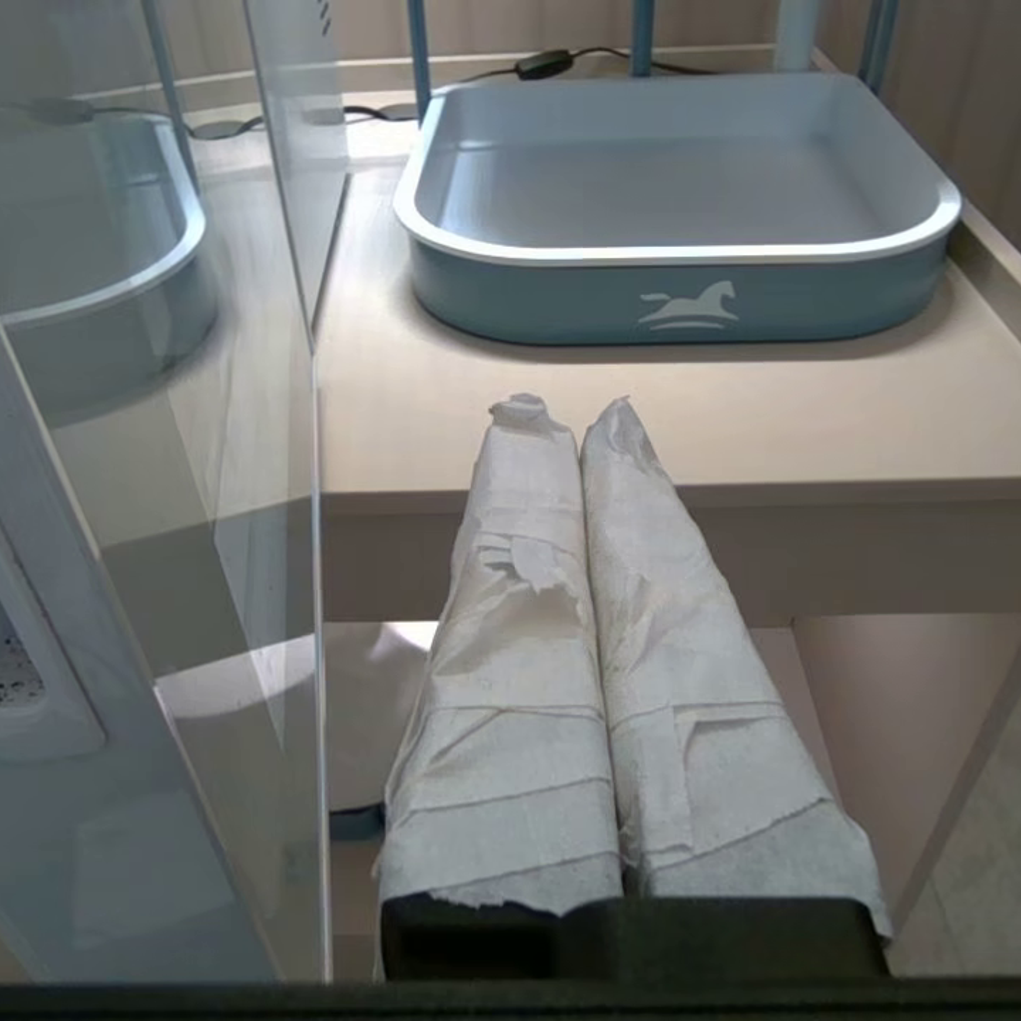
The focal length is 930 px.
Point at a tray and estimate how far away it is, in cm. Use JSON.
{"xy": [640, 210], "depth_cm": 70.2}
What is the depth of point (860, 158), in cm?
69.8
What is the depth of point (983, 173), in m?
1.049
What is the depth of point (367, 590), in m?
0.499
